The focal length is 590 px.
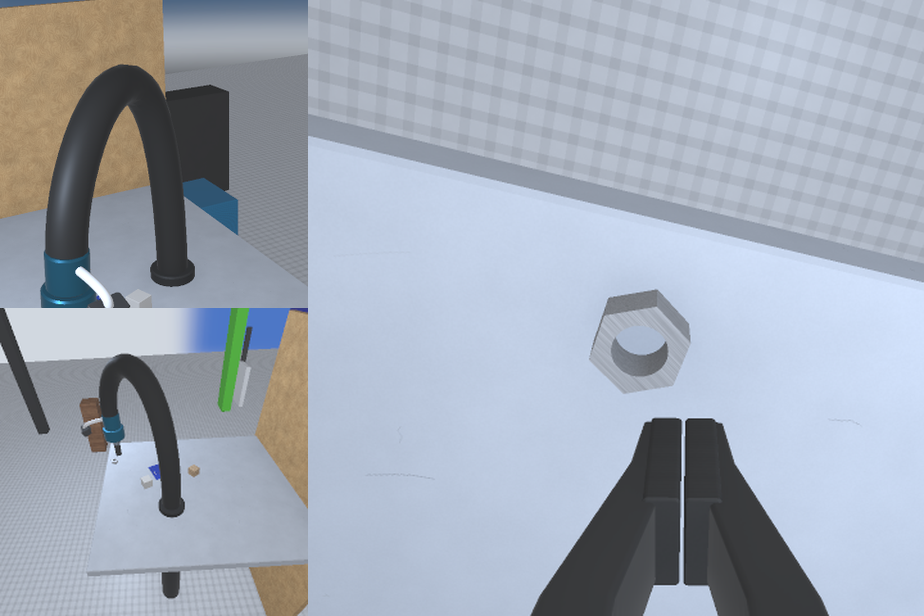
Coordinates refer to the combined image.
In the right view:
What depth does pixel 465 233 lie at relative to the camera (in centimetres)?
17.3

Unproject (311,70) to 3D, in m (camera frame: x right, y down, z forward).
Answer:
(-0.387, -0.304, 0.815)

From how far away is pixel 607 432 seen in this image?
0.196m

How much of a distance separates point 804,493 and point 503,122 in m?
0.725

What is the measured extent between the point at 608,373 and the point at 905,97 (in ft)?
2.518

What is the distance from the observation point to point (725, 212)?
0.838 meters

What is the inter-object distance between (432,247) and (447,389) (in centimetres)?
4.6

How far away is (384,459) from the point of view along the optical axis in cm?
20.6

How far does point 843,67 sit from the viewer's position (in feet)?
2.456

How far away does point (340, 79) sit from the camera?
2.674 ft

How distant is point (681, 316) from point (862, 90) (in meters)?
0.723

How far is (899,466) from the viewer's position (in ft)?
0.634

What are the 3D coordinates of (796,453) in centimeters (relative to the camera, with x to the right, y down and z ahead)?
(6.2, 5.0, 19.4)

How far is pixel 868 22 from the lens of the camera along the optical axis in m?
0.725

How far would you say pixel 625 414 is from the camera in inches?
7.60

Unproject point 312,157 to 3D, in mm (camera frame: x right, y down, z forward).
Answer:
(-80, -40, 168)
